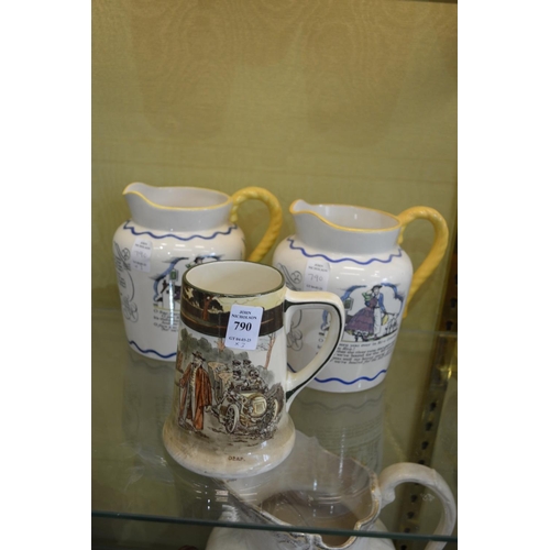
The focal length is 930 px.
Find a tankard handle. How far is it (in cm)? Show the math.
Position in the image: (328, 342)
Opposite edges: (288, 409), (321, 292)
Size in pixels = sqrt((321 - 288)**2 + (409 - 292)**2) = 122 px
Real size ~ 10.3 cm
Distance = focal length * real size / size in pixels = 930 * 10.3 / 122 = 78.5 cm
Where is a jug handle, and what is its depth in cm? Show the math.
Position in the image: (435, 245)
Opposite edges: (406, 316), (428, 207)
Size in pixels = sqrt((428 - 406)**2 + (316 - 207)**2) = 111 px
Real size ~ 11.0 cm
Distance = focal length * real size / size in pixels = 930 * 11.0 / 111 = 92.2 cm
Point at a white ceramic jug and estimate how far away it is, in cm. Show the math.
Position in the image: (359, 284)
Opposite edges: (339, 389), (365, 209)
Size in pixels = sqrt((365 - 339)**2 + (389 - 209)**2) = 182 px
Real size ~ 16.9 cm
Distance = focal length * real size / size in pixels = 930 * 16.9 / 182 = 86.4 cm
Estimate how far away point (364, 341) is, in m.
0.87
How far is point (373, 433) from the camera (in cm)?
86.0
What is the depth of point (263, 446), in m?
0.77
